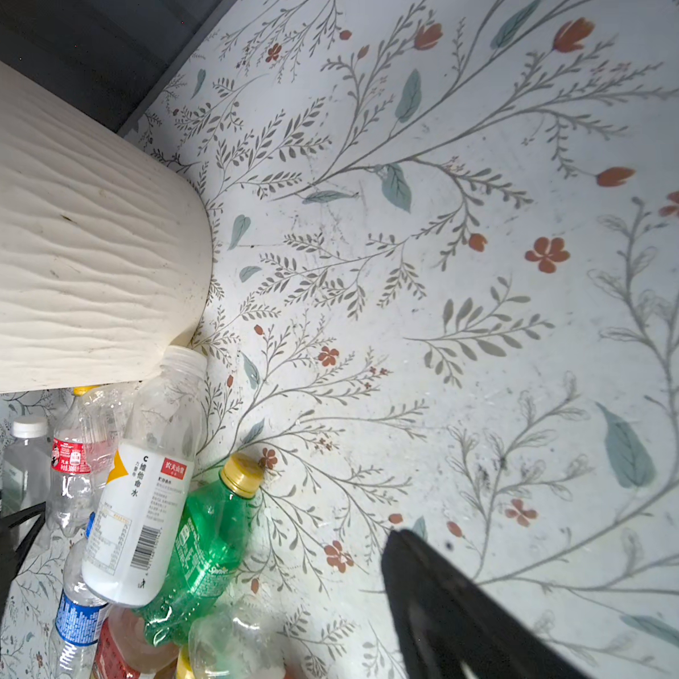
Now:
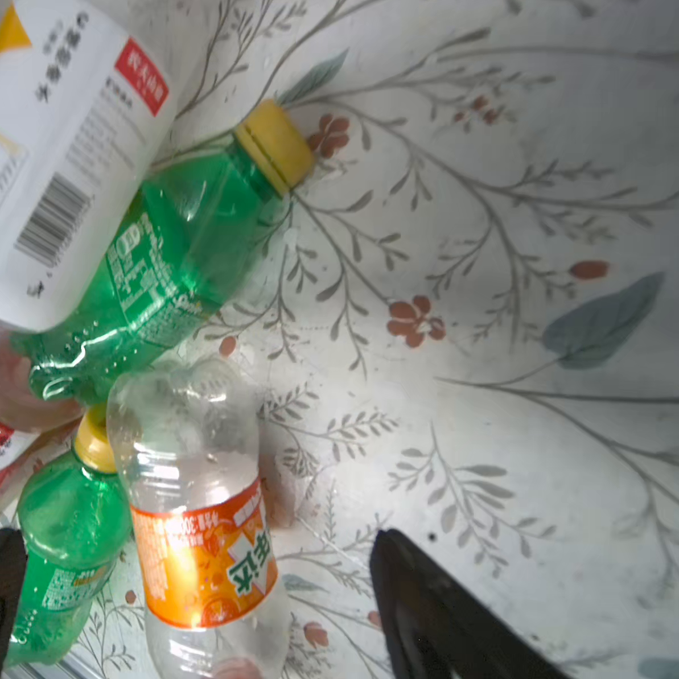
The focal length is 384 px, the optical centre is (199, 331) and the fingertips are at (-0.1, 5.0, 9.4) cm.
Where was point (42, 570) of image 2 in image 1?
out of view
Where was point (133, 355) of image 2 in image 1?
[198, 606]
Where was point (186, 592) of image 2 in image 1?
out of view
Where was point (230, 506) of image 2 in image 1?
out of view
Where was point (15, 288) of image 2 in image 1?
[132, 586]
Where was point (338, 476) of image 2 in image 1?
[337, 672]
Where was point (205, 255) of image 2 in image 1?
[226, 531]
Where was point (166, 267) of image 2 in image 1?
[202, 552]
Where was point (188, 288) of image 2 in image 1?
[214, 562]
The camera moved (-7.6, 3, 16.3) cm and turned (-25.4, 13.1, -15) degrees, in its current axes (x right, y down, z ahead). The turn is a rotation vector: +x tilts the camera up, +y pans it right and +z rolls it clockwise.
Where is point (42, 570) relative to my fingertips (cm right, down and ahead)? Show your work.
Same point in image 1: out of view, so can't triangulate
Depth ≈ 18.4 cm
Right of the camera ≈ -7.5 cm
Down from the camera ≈ 10.7 cm
From the fingertips = (right, down, depth) - fingertips = (-7.5, 10.7, 18.4) - (-0.1, 5.0, 9.4) = (-7.4, 5.7, 9.0) cm
Between the fingers? no
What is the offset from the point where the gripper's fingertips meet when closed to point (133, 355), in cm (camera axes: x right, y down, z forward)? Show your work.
Same point in image 1: (198, 606)
Lens distortion: small, but non-square pixels can throw off triangulation
Depth ≈ 16.7 cm
Right of the camera = (x - centre x) * depth / focal length = (133 - 199) * 16.7 / 384 = -2.9 cm
Down from the camera = (y - centre y) * depth / focal length = (355 - 331) * 16.7 / 384 = 1.0 cm
From the fingertips = (right, down, depth) - fingertips = (-2.9, 1.0, 16.7) - (-0.1, 5.0, 9.4) = (-2.8, -4.0, 7.3) cm
Between the fingers? no
